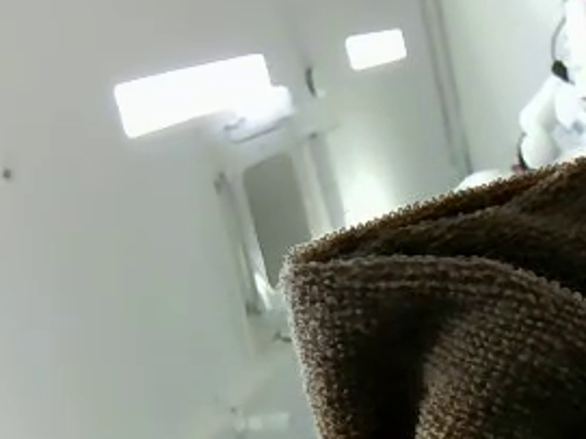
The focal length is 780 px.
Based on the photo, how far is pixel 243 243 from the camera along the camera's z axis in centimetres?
297.4

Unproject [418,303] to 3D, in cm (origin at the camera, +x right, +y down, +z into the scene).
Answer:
(1.9, 1.2, 11.6)

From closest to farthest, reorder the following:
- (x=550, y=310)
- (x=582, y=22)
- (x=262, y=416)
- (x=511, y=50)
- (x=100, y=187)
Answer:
(x=550, y=310) < (x=582, y=22) < (x=100, y=187) < (x=262, y=416) < (x=511, y=50)

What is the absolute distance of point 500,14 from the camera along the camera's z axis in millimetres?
5480

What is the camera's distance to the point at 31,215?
2.090 m

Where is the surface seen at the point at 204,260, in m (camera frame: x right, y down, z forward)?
(-0.312, 0.139, 2.764)

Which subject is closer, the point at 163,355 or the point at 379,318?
the point at 379,318

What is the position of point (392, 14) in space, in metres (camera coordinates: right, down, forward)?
(0.591, -1.296, 4.814)

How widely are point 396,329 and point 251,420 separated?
2691mm

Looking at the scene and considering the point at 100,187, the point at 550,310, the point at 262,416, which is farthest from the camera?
the point at 262,416

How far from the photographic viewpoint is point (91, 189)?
7.582 ft

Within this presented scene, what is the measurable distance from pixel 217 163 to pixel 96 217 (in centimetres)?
71.0

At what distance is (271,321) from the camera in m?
3.079

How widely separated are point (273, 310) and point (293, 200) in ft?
1.741

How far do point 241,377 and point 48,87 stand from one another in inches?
50.53

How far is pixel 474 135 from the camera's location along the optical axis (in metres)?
5.761

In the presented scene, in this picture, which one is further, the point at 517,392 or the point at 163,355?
the point at 163,355

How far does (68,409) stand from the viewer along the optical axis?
6.904ft

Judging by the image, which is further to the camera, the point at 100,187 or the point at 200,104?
the point at 200,104

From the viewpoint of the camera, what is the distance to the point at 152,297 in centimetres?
249.8

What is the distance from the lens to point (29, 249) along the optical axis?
2061 mm

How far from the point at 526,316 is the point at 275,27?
3.458 meters

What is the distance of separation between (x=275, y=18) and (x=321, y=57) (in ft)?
1.426
